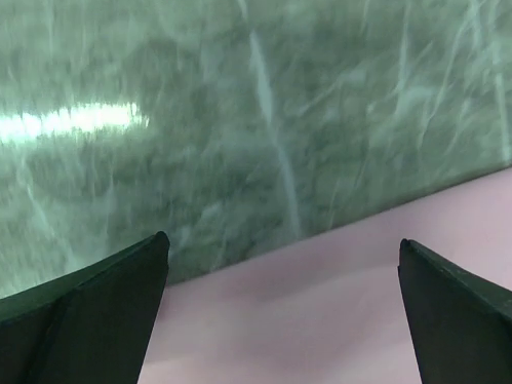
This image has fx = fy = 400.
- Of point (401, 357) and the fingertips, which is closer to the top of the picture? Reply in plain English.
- The fingertips are nearer the top of the picture than point (401, 357).
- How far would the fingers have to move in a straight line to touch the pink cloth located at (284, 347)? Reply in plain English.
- Distance is 6.0 cm.
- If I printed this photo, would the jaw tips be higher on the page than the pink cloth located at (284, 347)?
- Yes.
